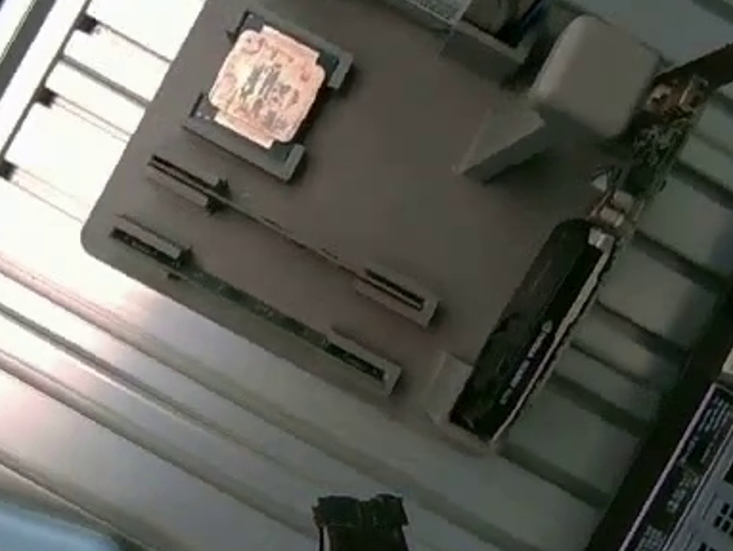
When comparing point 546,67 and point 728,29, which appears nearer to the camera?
point 546,67

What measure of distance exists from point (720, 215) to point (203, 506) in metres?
0.29

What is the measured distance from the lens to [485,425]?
292mm

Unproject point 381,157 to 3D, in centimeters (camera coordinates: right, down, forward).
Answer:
(0.7, -5.5, 35.5)

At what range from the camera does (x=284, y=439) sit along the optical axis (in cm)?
35.8

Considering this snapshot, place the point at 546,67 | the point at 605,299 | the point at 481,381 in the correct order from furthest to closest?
the point at 605,299, the point at 481,381, the point at 546,67

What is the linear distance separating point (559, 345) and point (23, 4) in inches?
11.48

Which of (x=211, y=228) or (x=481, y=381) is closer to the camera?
(x=481, y=381)

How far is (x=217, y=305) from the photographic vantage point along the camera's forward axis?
35.2cm

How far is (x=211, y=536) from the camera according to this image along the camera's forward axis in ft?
1.17

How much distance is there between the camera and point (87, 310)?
353 millimetres

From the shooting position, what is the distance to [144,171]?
326 mm

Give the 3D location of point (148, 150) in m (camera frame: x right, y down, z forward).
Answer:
(-0.103, -0.059, 0.348)

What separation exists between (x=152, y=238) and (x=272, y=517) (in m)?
0.14

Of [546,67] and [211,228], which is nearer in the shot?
[546,67]

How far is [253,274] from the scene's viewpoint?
35.2 centimetres

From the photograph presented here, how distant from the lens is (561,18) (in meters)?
0.37

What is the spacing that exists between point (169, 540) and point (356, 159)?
0.662ft

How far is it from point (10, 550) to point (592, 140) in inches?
11.28

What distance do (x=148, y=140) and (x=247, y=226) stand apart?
6.2 cm

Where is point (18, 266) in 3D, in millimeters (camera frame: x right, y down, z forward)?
(-168, -4, 353)

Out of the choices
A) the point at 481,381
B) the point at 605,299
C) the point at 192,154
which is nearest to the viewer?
the point at 481,381

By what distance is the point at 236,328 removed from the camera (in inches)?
13.91
